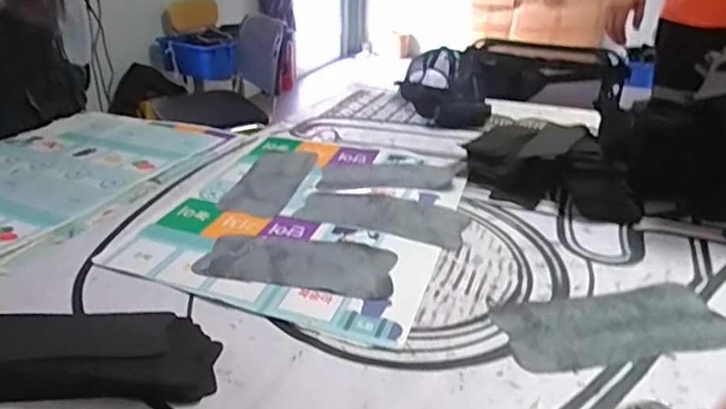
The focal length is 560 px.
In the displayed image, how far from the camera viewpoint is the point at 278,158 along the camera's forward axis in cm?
92.9

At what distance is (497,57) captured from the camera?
5.951 ft

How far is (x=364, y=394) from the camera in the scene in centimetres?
49.9

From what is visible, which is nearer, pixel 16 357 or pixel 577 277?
pixel 16 357

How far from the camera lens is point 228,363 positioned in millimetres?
513

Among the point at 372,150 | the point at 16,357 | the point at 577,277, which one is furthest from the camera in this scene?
the point at 372,150

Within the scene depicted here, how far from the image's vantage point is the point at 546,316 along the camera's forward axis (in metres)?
0.60

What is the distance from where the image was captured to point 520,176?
875 millimetres

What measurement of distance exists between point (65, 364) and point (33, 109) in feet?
2.57

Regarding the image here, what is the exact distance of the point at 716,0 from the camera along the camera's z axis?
1.36 m

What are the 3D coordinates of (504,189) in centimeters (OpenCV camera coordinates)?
(20.9, -2.2, 85.4)

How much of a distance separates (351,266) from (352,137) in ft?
1.50

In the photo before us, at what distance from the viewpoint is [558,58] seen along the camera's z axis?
5.823ft

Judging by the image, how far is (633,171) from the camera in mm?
819

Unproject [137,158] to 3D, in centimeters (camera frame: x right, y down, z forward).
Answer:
(-39.5, -8.0, 94.3)

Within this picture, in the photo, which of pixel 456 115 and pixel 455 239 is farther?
pixel 456 115

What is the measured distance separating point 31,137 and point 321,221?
697mm

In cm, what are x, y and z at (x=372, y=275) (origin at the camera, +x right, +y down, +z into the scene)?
(0.9, 7.9, 63.5)

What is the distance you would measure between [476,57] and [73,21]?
3.859 ft

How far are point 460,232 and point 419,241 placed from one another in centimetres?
6.2

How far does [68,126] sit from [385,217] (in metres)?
0.81

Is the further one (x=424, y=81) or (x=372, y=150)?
(x=424, y=81)

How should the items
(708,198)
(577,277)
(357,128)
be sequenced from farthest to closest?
(357,128)
(708,198)
(577,277)
